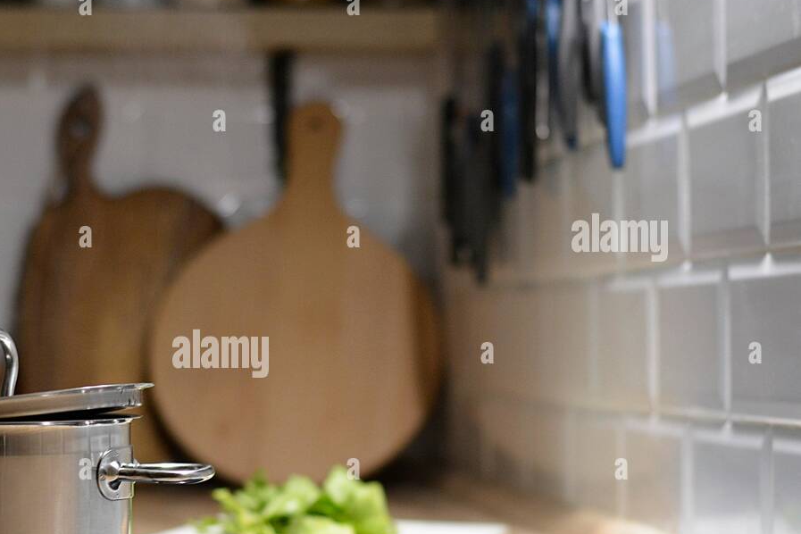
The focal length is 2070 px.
**Question:** The wooden cutting board with handle at 305,326 — how wide is it in reality in feet? Leave out the unit.
**Answer:** 1.0

**Question:** How far is the wooden cutting board with handle at 305,326 to the pot lid at 7,400 in feet? Leave out the unit.
**Answer:** 3.4

